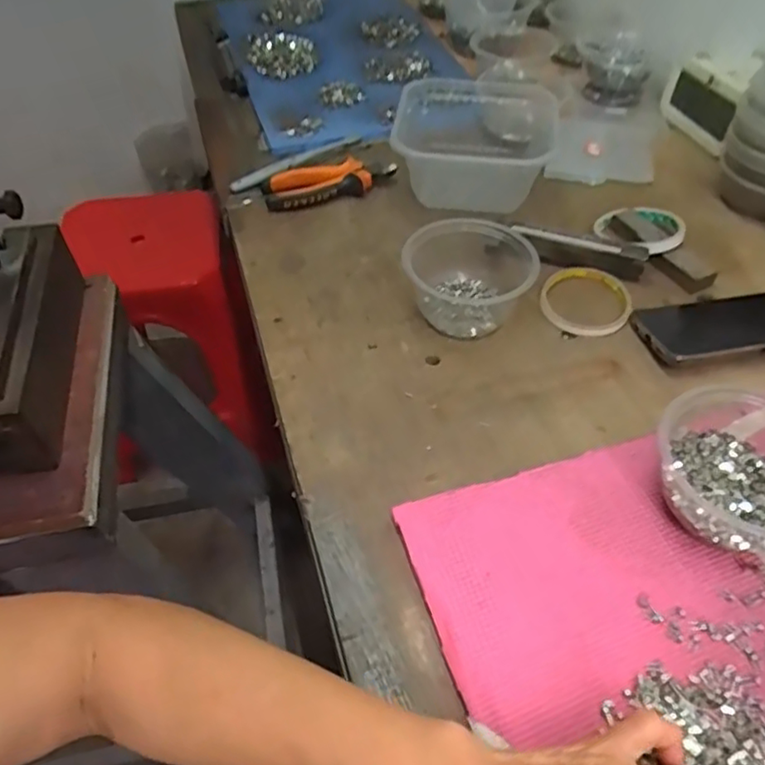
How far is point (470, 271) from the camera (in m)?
0.541
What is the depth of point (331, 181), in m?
0.695
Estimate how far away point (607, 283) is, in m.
0.586
